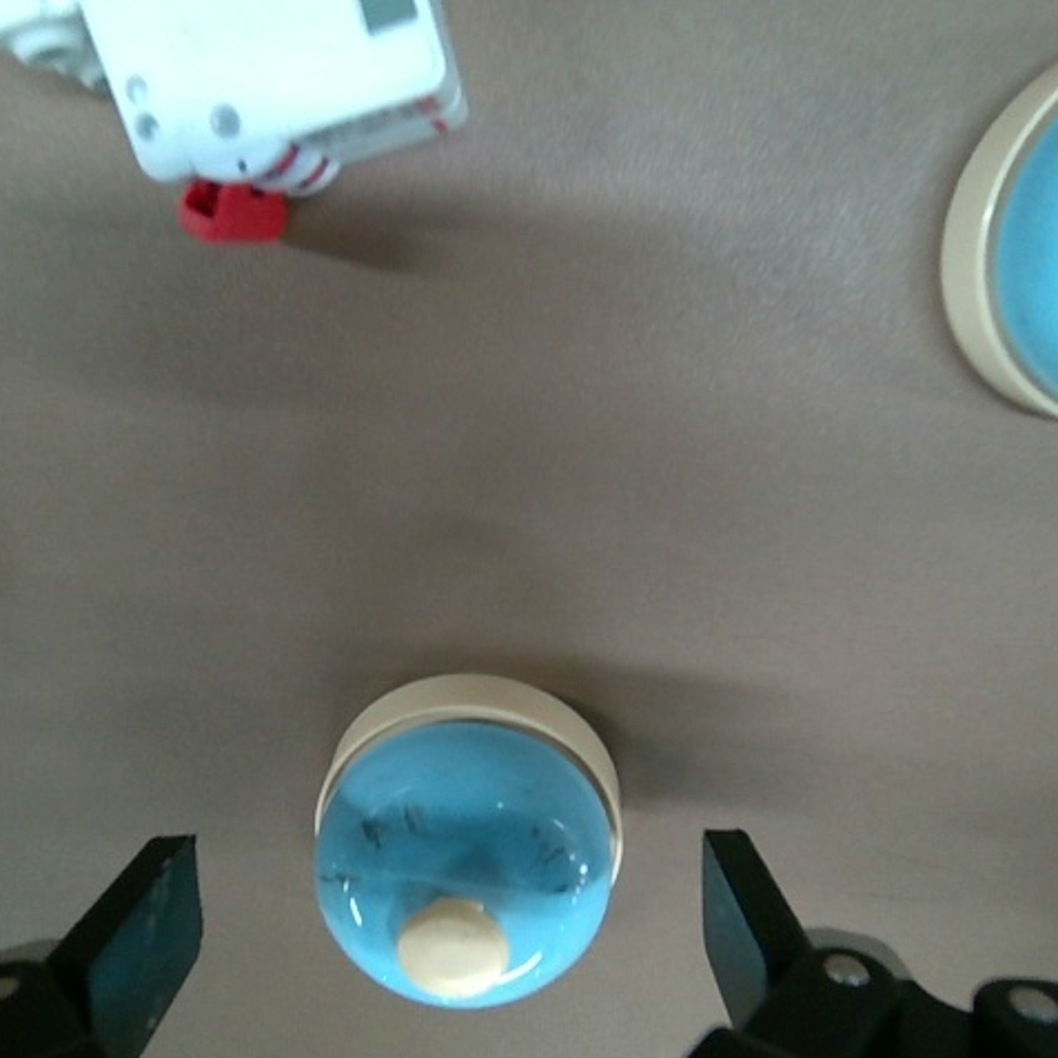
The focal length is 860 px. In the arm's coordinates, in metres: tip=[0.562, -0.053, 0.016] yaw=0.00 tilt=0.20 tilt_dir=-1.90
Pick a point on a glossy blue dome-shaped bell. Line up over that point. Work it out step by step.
Glossy blue dome-shaped bell: pixel (469, 804)
Where the gripper would land: (449, 848)
Gap right in the picture ~ 0.005 m
Gap up in the picture ~ 0.015 m
Picture right, in the arm's axes = (cos(yaw), sin(yaw)) = (cos(0.00), sin(0.00)) = (1.000, 0.000)
Picture up, in the arm's axes = (-sin(yaw), cos(yaw)) = (0.000, 1.000)
Move = gap right * picture right + gap up * picture up = 0.005 * (1.000, 0.000) + 0.015 * (0.000, 1.000) = (0.005, 0.015) m
Goal = tip + move = (0.562, -0.053) + (0.005, 0.015) = (0.567, -0.038) m
Distance to move = sqrt(0.005**2 + 0.015**2) = 0.016 m
Lined up already (within 0.02 m)? 0.016 < 0.02, so yes
